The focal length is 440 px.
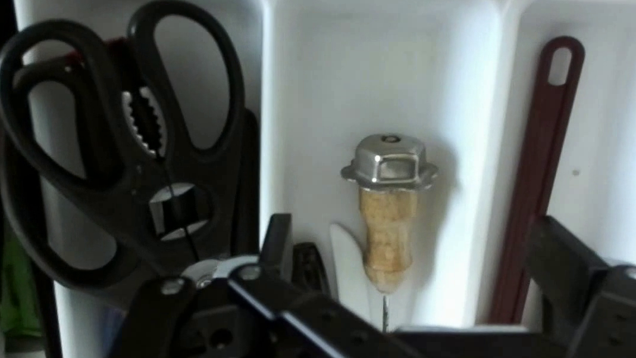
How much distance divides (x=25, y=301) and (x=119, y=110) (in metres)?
0.13

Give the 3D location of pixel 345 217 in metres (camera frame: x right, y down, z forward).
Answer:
(0.015, 0.021, 0.235)

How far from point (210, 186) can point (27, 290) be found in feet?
0.40

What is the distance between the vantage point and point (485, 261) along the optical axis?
0.24 meters

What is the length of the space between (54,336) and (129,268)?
0.05 m

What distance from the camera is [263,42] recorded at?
0.17 meters

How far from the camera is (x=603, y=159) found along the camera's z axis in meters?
0.23

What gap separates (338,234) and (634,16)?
0.17 meters

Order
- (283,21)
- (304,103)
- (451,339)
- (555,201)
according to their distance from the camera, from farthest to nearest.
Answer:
(555,201) > (304,103) > (283,21) > (451,339)

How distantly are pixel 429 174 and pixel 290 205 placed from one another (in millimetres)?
74

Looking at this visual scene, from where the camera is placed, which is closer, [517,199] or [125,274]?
[125,274]

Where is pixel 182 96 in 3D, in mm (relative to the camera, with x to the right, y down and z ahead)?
(-57, -35, 186)

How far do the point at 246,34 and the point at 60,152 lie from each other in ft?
0.29

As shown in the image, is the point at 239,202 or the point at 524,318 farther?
the point at 524,318

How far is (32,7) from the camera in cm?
16.4

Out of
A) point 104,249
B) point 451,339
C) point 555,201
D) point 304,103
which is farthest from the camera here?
point 555,201

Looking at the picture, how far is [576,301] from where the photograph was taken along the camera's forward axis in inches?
5.01

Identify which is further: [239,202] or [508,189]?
[508,189]

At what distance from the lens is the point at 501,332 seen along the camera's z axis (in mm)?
95

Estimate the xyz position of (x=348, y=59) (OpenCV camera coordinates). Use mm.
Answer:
(15, -58, 213)

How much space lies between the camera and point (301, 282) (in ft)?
0.76

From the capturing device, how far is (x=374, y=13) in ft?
0.66

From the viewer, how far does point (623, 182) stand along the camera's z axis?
228 millimetres
